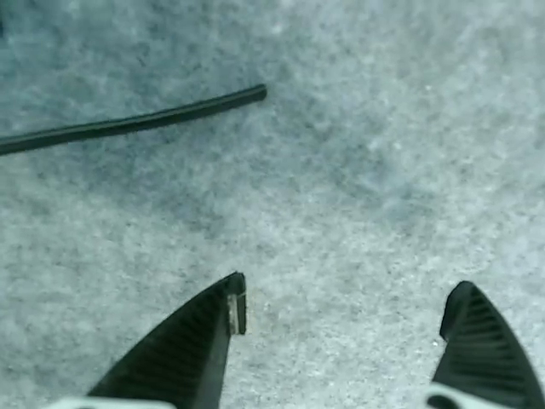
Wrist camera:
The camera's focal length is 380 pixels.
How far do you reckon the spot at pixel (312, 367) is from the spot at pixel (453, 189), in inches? 3.6 inches
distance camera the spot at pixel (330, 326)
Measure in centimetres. 15.0 centimetres
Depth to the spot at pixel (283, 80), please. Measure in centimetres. 11.0 centimetres
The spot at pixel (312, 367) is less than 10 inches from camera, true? yes
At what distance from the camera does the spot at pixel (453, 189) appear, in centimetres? 12.6 centimetres
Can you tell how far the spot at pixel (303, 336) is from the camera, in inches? 6.0 inches
